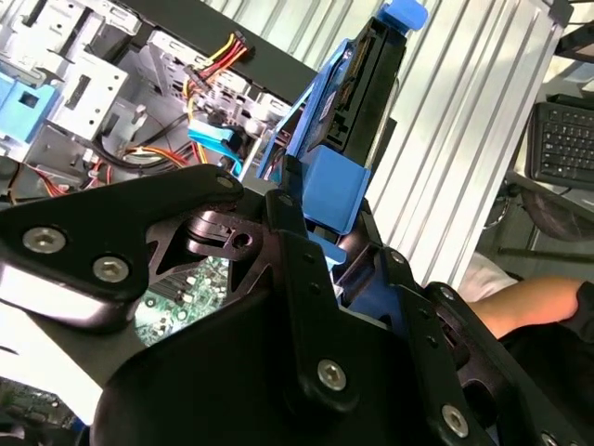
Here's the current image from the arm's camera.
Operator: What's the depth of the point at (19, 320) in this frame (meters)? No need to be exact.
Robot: 0.06 meters from the camera.
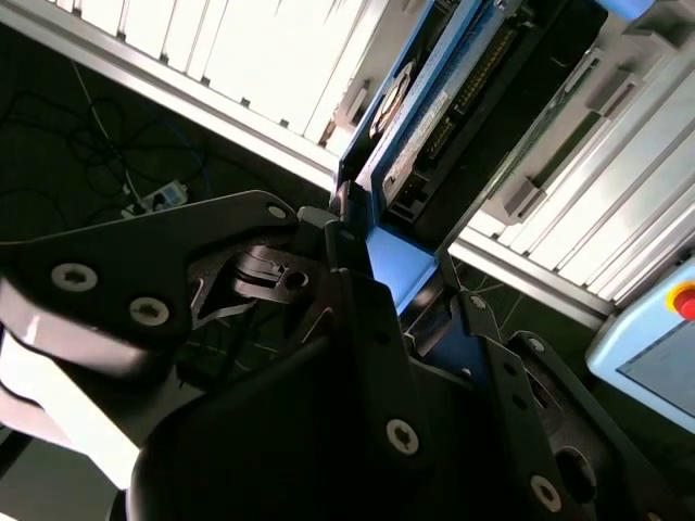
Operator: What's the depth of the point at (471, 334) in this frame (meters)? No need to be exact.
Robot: 0.11 meters from the camera.
